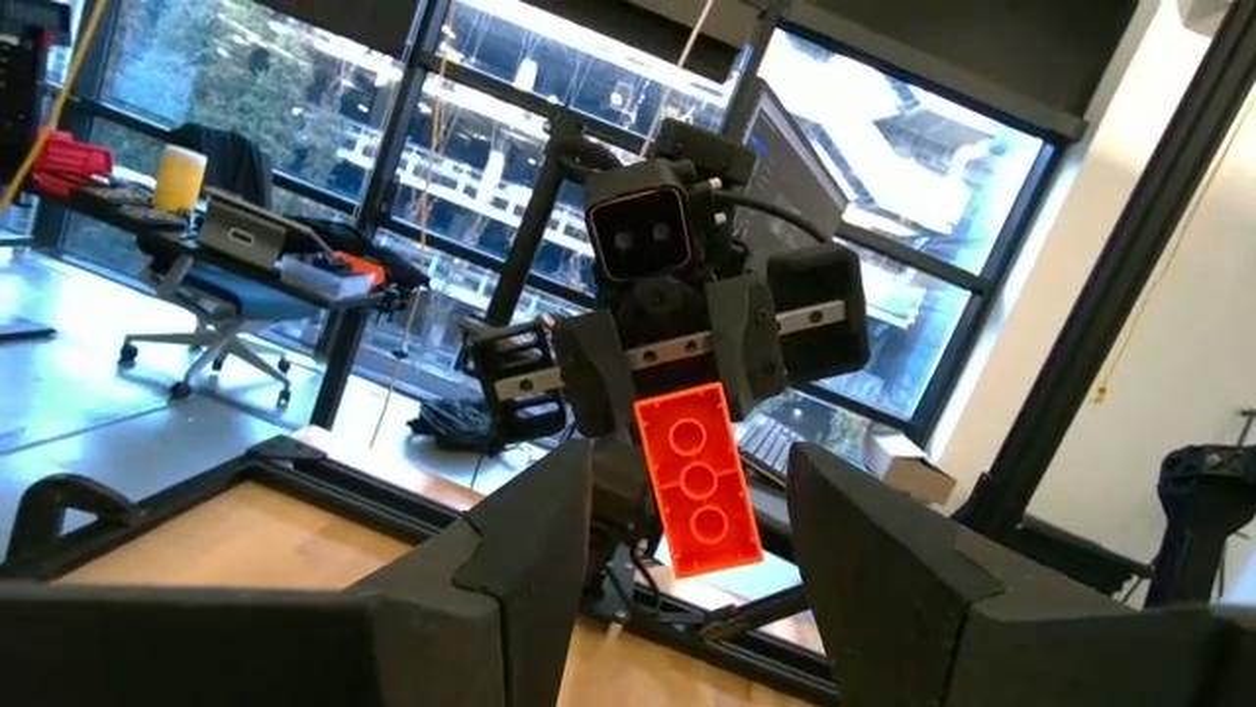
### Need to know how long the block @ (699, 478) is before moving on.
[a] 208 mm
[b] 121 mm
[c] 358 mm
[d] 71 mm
d

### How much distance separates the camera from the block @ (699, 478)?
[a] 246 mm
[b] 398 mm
a

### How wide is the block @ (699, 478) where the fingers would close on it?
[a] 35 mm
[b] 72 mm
a

